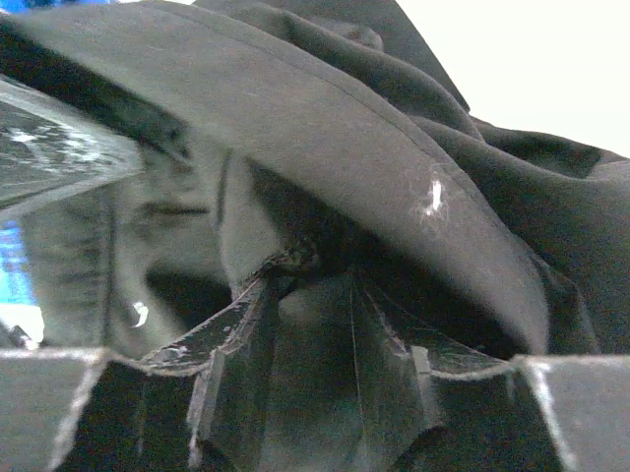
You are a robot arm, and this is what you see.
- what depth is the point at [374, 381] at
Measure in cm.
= 9.1
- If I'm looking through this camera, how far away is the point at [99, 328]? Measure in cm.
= 14.6
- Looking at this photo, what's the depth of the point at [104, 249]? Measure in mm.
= 151
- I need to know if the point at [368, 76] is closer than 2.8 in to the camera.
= No
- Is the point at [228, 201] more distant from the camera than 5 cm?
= Yes
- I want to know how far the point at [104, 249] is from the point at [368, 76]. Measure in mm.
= 119
